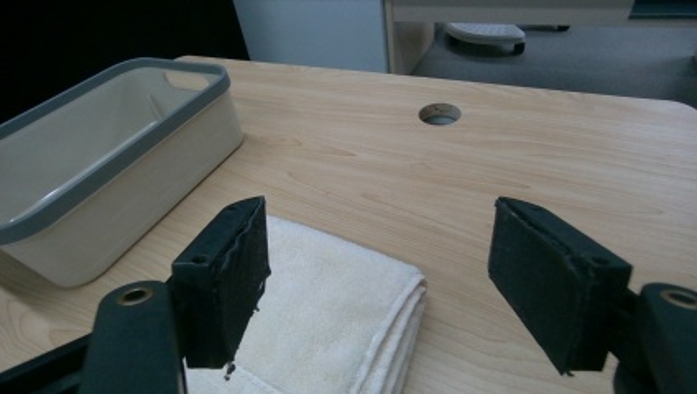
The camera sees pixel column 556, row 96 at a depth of forty-two centimetres.
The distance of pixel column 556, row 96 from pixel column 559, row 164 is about thirteen centimetres.
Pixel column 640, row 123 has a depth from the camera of thirty-six centimetres.
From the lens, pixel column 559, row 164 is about thirty-three centimetres away.
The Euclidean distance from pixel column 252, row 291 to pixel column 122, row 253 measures thirty-one centimetres.
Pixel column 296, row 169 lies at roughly thirty-nine centimetres from the camera.
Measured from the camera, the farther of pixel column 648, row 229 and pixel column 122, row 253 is pixel column 122, row 253.
